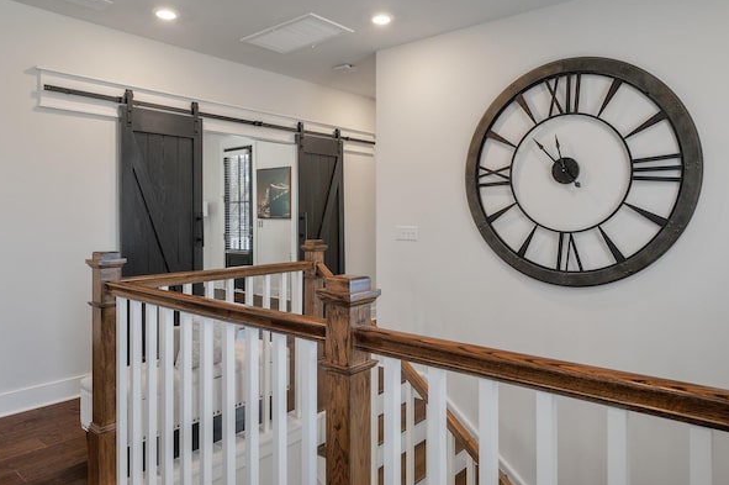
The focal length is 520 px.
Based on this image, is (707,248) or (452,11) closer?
(707,248)

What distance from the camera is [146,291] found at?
199 cm

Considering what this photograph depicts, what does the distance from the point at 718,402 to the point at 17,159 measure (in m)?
3.73

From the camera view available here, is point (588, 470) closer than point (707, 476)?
No

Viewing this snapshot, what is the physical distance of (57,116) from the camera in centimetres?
340

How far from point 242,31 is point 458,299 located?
97.8 inches

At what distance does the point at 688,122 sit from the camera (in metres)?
2.79

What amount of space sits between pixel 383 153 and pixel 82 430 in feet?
9.14

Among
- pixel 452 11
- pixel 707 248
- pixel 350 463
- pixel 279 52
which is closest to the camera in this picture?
pixel 350 463

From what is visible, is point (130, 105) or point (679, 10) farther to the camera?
point (130, 105)

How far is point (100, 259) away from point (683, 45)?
125 inches

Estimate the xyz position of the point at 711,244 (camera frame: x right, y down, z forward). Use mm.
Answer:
(1848, 13, 2761)

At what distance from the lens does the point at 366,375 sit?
52.8 inches

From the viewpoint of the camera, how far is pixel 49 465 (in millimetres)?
2604

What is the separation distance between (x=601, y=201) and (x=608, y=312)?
0.67 metres

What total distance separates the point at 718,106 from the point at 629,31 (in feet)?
2.17

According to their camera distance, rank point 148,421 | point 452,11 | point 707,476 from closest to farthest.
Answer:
point 707,476 < point 148,421 < point 452,11

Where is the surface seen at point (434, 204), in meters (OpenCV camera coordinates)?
(0.53, -0.29, 3.86)

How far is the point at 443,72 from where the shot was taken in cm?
379

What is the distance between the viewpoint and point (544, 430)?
40.0 inches

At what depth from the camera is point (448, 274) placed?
12.4 feet

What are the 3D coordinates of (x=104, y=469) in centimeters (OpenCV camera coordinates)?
(-114, 99, 225)

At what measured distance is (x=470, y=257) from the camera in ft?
12.1
